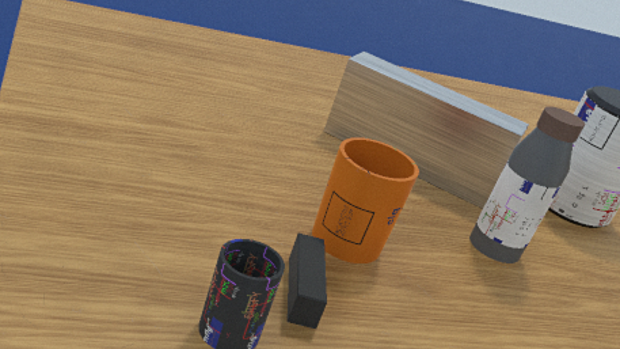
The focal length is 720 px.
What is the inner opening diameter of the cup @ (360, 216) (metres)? 0.050 metres
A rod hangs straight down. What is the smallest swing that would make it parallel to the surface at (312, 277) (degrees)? 90°
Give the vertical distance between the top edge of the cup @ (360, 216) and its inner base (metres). 0.067 metres
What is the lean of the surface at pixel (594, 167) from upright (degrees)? 0°
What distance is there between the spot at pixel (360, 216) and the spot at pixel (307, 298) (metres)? 0.087 metres
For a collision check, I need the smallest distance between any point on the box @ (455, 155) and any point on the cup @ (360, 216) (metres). 0.126 metres
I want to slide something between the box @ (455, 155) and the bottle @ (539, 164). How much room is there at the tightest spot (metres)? 0.037 metres
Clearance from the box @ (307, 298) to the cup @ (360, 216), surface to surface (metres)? 0.020 metres
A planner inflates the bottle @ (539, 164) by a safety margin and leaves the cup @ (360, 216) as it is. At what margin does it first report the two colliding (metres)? 0.087 metres
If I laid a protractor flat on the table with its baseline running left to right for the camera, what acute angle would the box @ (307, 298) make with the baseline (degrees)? 90°
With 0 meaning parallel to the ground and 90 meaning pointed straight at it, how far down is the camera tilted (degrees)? 27°
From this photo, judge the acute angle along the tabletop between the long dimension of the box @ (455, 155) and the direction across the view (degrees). 26°
